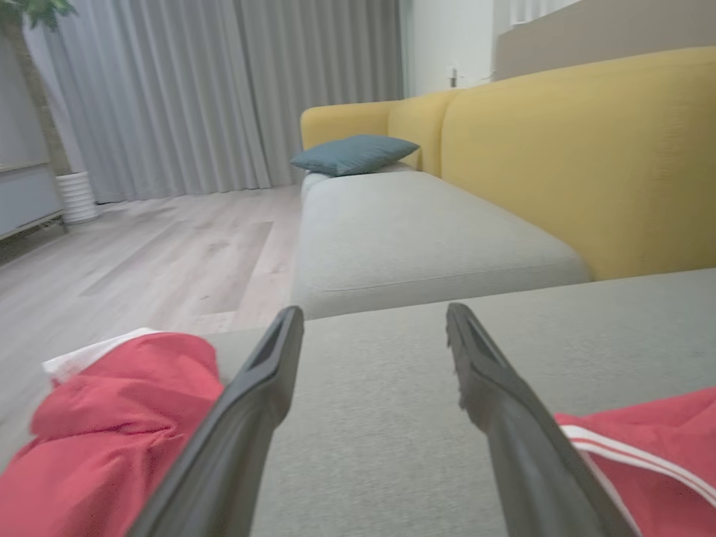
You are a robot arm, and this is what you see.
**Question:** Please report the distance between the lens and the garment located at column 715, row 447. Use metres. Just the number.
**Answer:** 0.19

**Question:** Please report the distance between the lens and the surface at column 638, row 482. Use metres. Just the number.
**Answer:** 0.18

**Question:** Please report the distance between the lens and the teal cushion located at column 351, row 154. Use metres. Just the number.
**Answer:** 1.71

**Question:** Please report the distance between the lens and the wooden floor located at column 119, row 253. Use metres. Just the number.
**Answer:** 2.06

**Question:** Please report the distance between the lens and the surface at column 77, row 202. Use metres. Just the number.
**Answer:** 2.84

